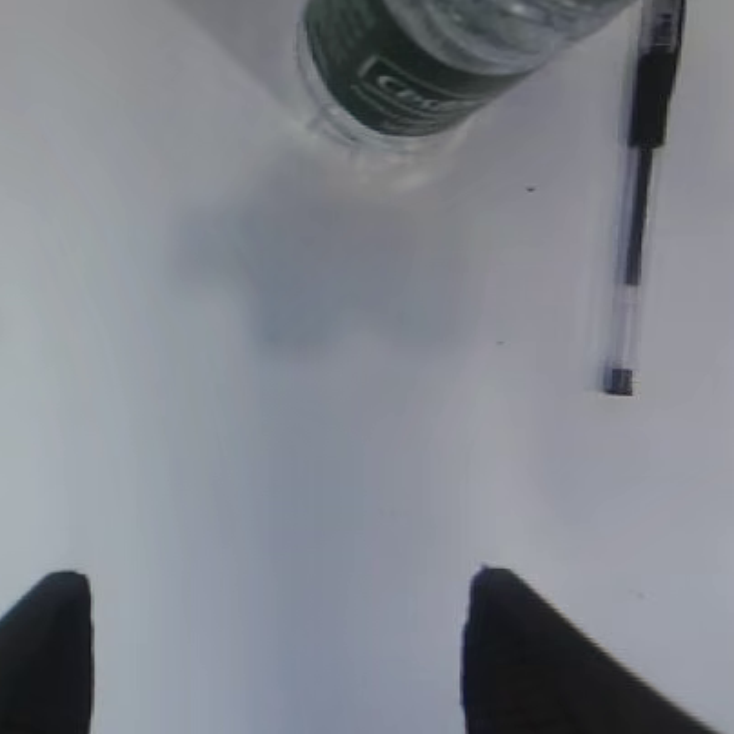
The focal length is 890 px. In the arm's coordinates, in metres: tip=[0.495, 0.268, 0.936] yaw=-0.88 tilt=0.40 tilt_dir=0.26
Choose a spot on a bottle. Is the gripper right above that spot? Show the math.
Bottle: pixel (398, 66)
Going straight down, the gripper lands at: (181, 497)
Gap right in the picture ≈ 0.046 m
Gap up in the picture ≈ 0.112 m
Picture right, in the arm's axes = (cos(yaw), sin(yaw)) = (cos(-0.88), sin(-0.88)) = (0.637, -0.771)
Picture up, in the arm's axes = (-sin(yaw), cos(yaw)) = (0.771, 0.637)
Move = gap right × picture right + gap up × picture up = 0.046 × (0.637, -0.771) + 0.112 × (0.771, 0.637) = (0.116, 0.036) m
Goal = tip + move = (0.495, 0.268) + (0.116, 0.036) = (0.611, 0.304) m
Distance to move = √(0.116² + 0.036²) = 0.121 m
Lined up (within 0.02 m)? 0.121 ≥ 0.02, so no
